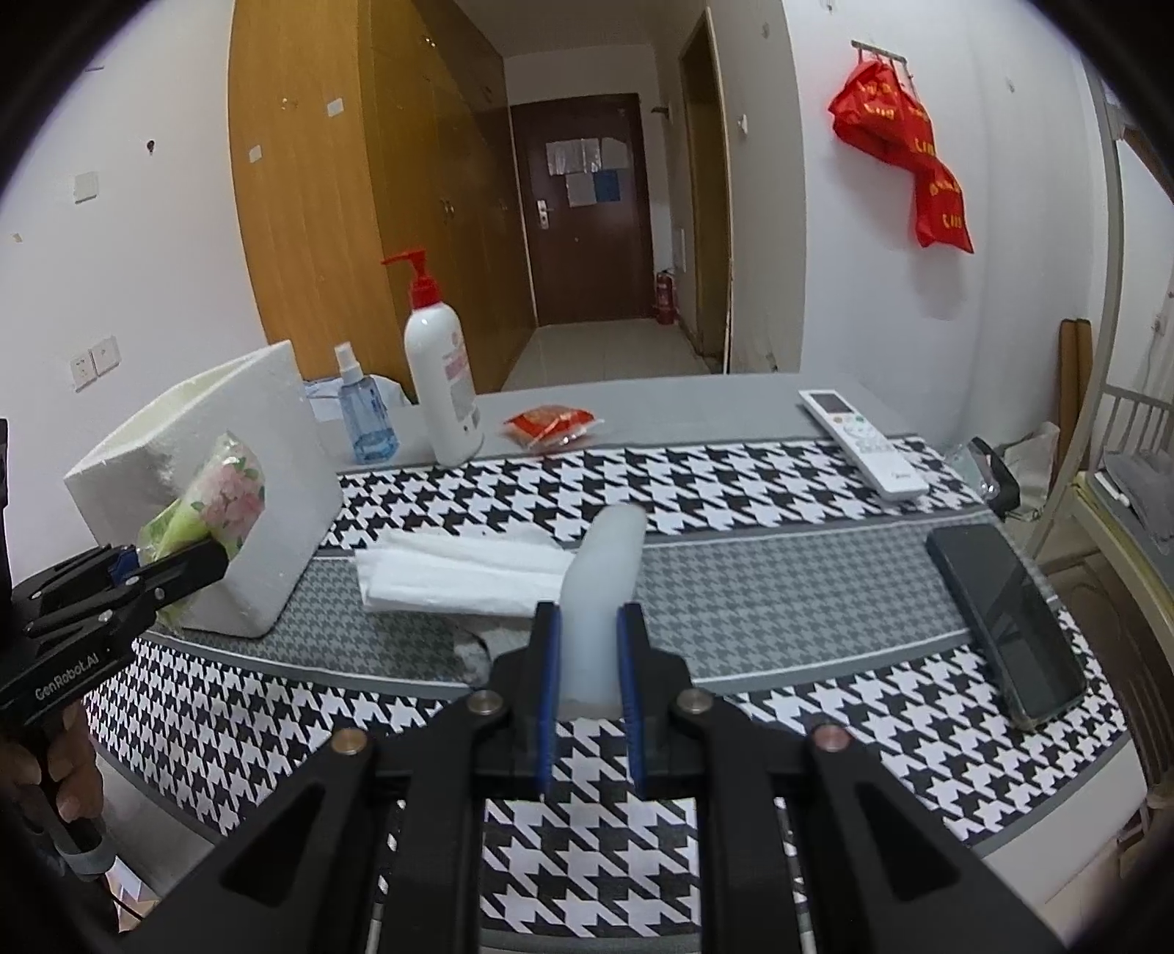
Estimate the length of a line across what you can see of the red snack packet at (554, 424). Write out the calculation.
Real size ≈ 7.7 cm
Opposite edges: (514, 438), (590, 413)
Size in pixels = √((590 - 514)² + (438 - 413)²) = 80 px
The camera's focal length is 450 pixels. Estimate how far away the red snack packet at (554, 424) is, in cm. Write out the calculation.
Distance from the camera = focal length · real size / size in pixels = 450 · 7.7 / 80 = 43.3 cm
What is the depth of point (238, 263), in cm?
107.3
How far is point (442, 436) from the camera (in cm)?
38.5
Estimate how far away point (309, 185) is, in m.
0.98
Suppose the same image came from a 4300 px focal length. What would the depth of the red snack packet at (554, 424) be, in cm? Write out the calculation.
Distance from the camera = focal length · real size / size in pixels = 4300 · 7.7 / 80 = 413.9 cm
